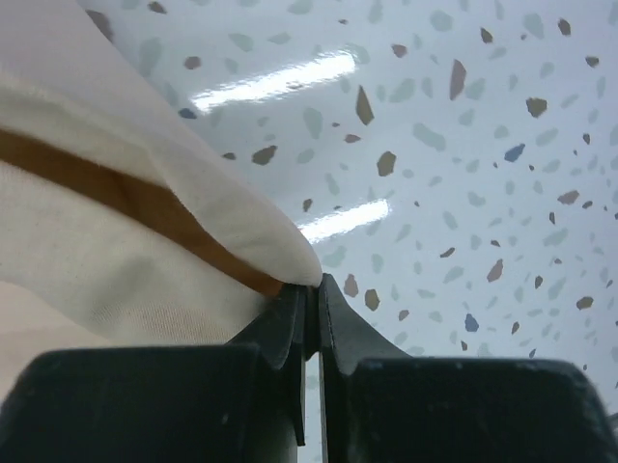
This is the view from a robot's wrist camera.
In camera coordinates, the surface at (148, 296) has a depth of 16.6 cm.
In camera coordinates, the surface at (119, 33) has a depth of 22.7 cm.
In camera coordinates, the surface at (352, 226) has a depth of 29.5 cm.
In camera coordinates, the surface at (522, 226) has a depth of 32.8 cm.
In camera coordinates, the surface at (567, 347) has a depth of 38.1 cm.
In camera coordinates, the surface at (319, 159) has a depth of 27.5 cm.
